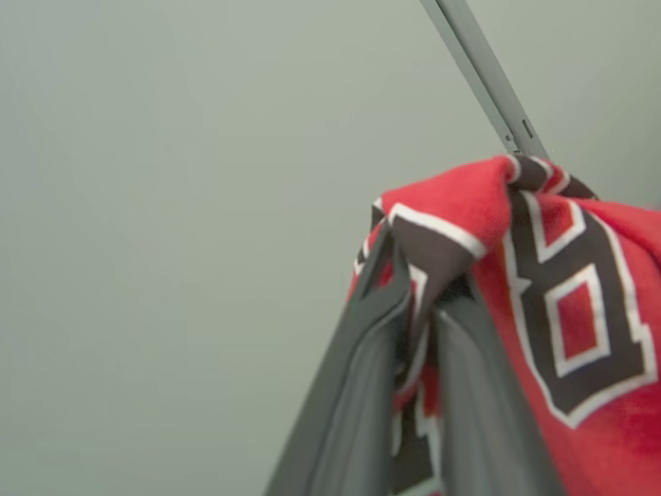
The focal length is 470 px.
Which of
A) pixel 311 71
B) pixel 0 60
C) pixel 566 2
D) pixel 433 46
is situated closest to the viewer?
pixel 0 60

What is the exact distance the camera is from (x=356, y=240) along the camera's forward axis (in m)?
0.584

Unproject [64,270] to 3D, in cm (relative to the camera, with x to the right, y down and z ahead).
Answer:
(-23.6, 1.9, 45.3)

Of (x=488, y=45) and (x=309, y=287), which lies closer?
(x=309, y=287)

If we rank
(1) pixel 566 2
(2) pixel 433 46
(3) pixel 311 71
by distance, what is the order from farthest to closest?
(1) pixel 566 2 → (2) pixel 433 46 → (3) pixel 311 71

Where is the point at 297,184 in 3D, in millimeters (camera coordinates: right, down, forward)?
(-37, -75, 548)

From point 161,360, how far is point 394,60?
1.489 ft

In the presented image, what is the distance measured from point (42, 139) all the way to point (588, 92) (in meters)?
0.817

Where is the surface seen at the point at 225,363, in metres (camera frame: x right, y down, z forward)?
(-0.109, 0.121, 0.524)

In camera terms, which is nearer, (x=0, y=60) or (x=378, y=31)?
(x=0, y=60)

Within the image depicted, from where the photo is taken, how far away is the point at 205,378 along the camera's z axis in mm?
515

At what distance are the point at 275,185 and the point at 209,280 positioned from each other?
0.125 meters

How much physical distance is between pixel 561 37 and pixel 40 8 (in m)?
0.748

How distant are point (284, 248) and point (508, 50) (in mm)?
480

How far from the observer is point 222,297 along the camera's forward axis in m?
0.518

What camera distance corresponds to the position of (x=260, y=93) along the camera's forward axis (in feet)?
1.712

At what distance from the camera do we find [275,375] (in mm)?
549

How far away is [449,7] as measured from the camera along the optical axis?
0.638 metres

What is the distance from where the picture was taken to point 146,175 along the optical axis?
477 mm

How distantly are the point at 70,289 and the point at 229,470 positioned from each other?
0.813ft

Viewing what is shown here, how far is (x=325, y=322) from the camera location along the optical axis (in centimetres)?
57.2

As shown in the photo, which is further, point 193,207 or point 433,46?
point 433,46

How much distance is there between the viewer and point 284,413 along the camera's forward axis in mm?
553
